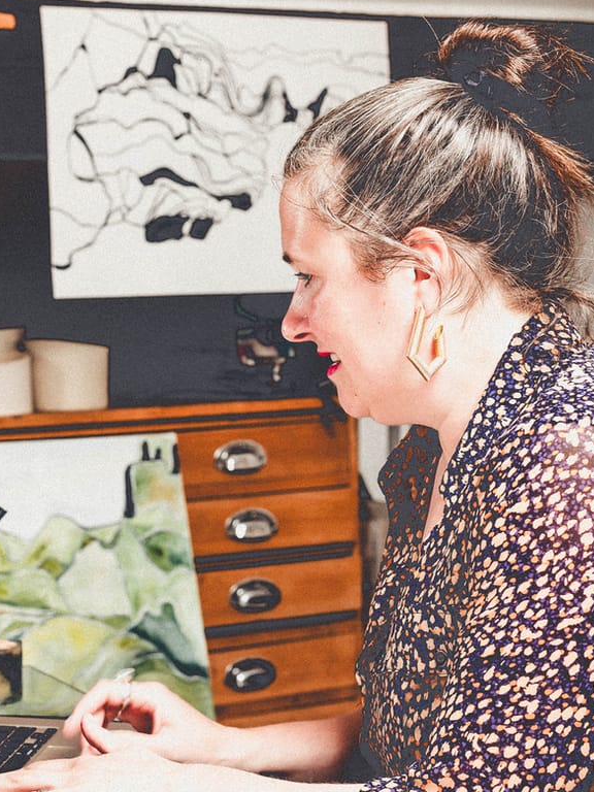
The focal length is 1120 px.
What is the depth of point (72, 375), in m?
2.696
